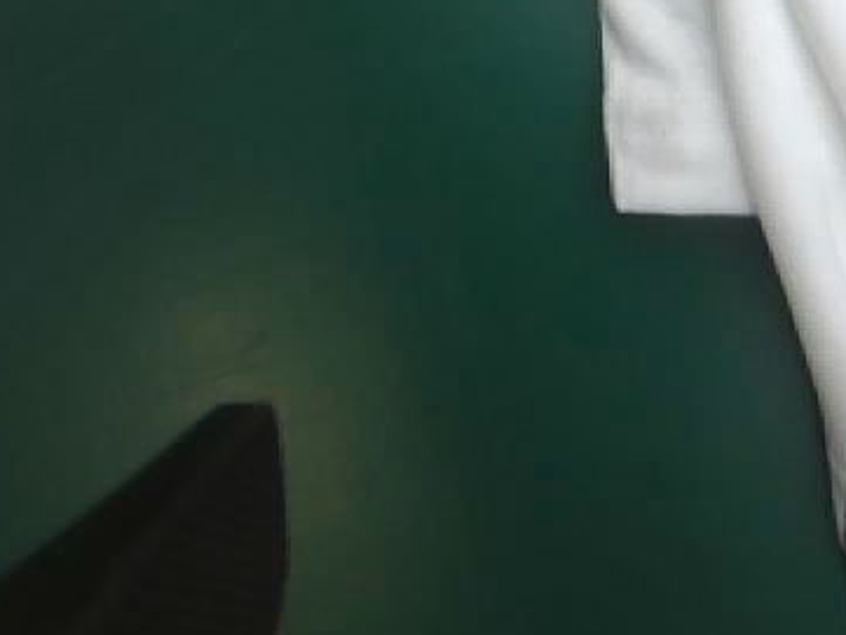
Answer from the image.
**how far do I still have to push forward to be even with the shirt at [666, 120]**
about 12.8 centimeters

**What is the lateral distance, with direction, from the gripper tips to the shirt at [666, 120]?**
2.1 centimeters to the right

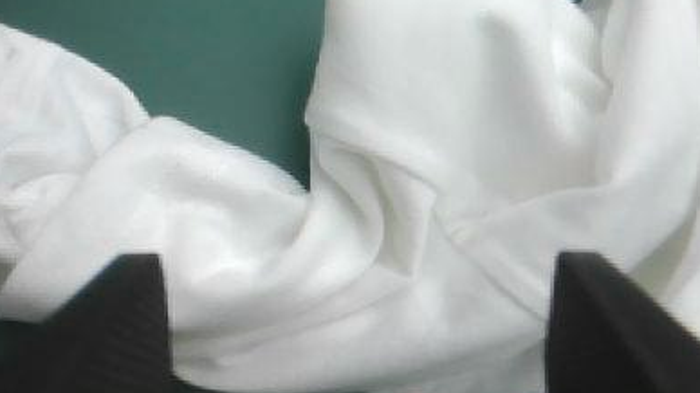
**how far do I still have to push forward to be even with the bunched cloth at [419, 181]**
about 7.1 centimeters

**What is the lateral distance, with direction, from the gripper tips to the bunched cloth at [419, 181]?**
1.2 centimeters to the right

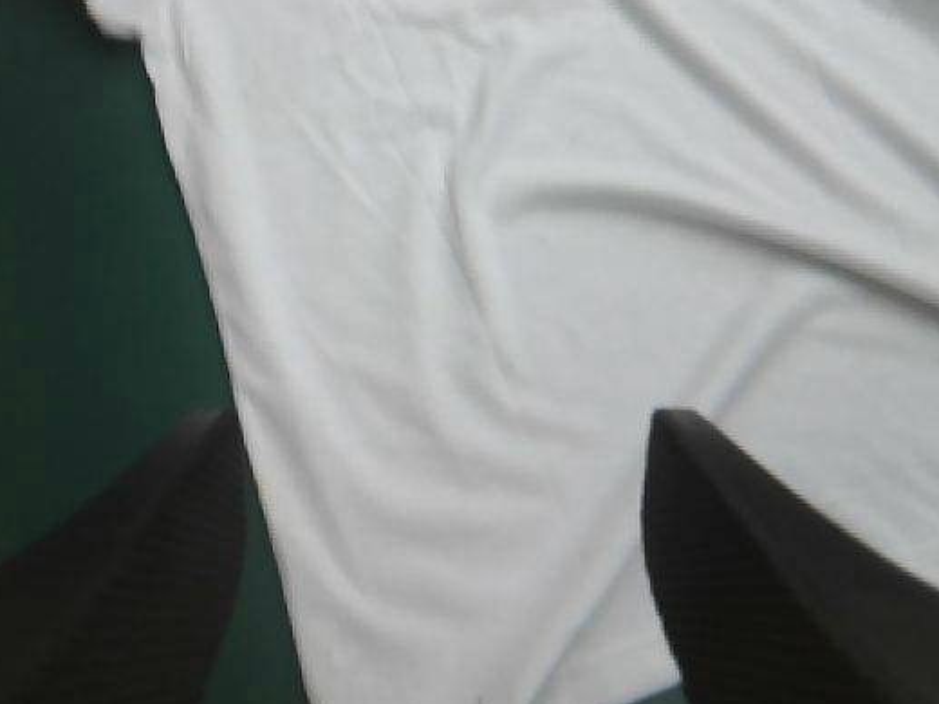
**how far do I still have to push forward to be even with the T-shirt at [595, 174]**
about 34.3 centimeters

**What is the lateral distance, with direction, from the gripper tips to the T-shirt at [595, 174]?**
8.1 centimeters to the right

